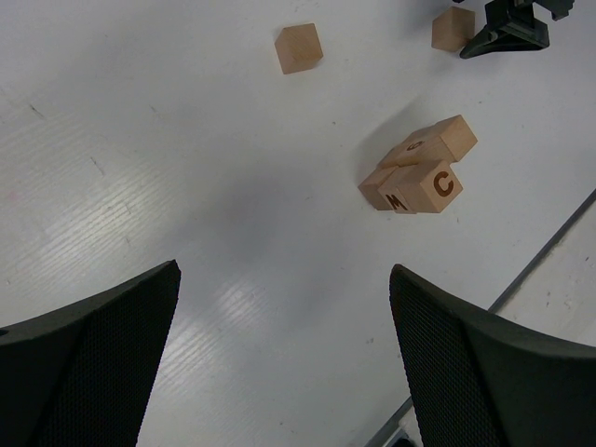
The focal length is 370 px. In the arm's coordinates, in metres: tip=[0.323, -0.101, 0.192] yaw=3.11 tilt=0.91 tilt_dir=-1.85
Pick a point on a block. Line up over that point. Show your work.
Block: pixel (296, 44)
Spot straight below the gripper: (230, 242)
Gap right in the image ≈ 0.051 m
Gap up in the image ≈ 0.171 m
Image right, in the arm's axes = (cos(yaw), sin(yaw)) = (cos(3.11), sin(3.11)) = (-1.000, 0.032)
Image up, in the arm's axes = (-sin(yaw), cos(yaw)) = (-0.032, -1.000)
Move = gap right × image right + gap up × image up = 0.051 × (-1.000, 0.032) + 0.171 × (-0.032, -1.000) = (-0.056, -0.169) m
Goal = tip + move = (0.323, -0.101) + (-0.056, -0.169) = (0.267, -0.270) m
Length of the move = √((-0.056)² + (-0.169)²) = 0.178 m
Lined up to begin with (within 0.02 m)? 0.178 ≥ 0.02, so no
